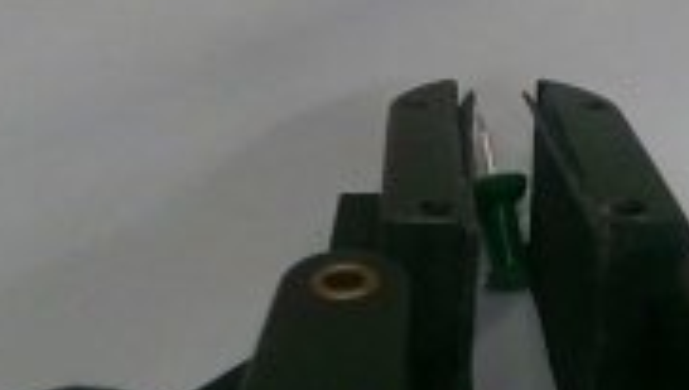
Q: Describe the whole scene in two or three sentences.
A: Two dark gripper jaws reach in from the lower right over a plain, pale grey surface. A green pushpin is between them, with its metal point directed toward the top of the photo. A dark rounded part with a brass-coloured ring is at the lower left of the jaws.
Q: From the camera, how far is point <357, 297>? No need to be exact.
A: 3 inches
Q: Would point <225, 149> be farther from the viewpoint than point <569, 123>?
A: yes
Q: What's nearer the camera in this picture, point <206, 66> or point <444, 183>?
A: point <444, 183>
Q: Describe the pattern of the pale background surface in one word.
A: Plain
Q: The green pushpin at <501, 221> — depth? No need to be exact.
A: 4 inches
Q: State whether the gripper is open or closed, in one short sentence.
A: The gripper is partly open.
